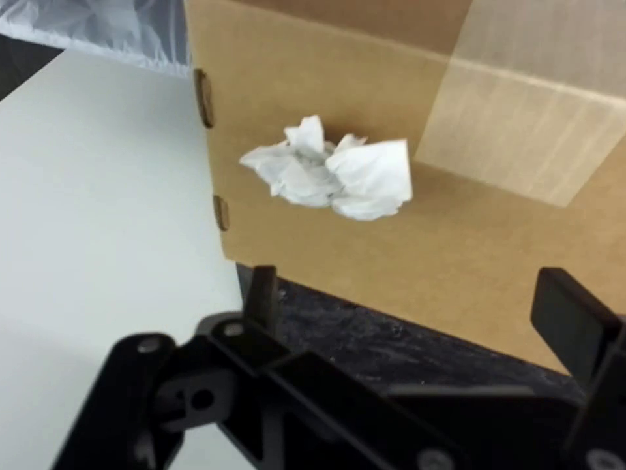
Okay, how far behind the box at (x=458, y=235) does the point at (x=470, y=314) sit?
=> 2.1 in.
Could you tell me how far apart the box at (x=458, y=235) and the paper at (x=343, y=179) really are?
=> 3.3 in.
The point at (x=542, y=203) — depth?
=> 9.0 in.
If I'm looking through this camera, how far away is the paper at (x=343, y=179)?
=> 8.7 in.
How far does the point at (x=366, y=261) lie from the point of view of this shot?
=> 12.3 in.
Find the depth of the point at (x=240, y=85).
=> 9.4 in.
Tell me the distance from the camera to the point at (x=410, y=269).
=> 12.0 in.
